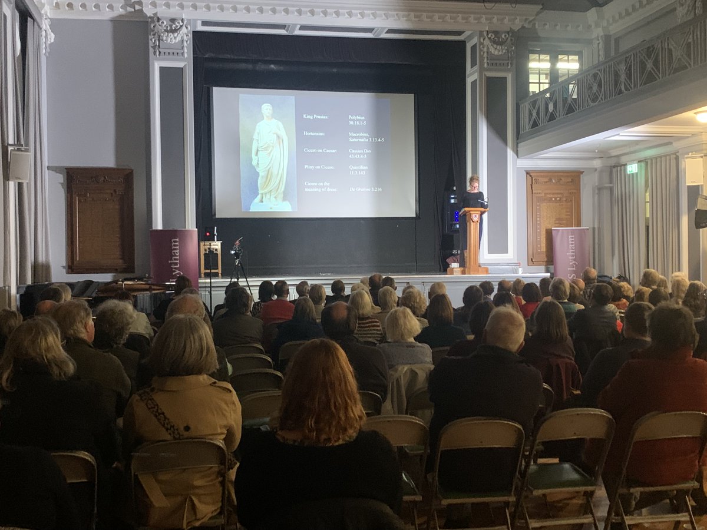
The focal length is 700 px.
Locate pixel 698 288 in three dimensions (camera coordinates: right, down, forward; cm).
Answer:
(257, 17, 522)

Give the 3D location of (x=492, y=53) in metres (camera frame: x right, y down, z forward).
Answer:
(2.42, -3.68, 12.19)

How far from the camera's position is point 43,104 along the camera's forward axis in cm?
1091

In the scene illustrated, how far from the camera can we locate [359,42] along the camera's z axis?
12.2 metres

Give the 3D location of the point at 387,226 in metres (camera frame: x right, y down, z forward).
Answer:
(0.63, -0.71, 12.91)

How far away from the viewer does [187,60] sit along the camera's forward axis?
11281 mm

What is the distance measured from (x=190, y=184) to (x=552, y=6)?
23.3ft

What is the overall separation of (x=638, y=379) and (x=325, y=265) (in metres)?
9.79

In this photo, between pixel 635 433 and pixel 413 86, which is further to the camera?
pixel 413 86

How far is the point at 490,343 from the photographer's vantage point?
320 cm

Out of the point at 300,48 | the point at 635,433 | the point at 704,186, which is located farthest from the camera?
the point at 300,48

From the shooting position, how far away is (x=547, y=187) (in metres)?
12.8

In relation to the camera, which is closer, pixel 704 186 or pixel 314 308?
pixel 314 308

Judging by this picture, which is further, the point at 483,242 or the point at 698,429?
the point at 483,242

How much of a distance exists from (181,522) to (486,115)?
1074 centimetres

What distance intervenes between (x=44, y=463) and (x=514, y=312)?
207 centimetres

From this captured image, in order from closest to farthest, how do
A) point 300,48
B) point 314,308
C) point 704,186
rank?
1. point 314,308
2. point 704,186
3. point 300,48

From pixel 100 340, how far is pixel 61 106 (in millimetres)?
8473

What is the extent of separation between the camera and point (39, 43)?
10625 mm

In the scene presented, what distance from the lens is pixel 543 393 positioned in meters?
3.56

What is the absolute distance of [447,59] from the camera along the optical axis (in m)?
12.6

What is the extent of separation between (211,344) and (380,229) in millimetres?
10223

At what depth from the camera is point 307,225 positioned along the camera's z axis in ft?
41.4
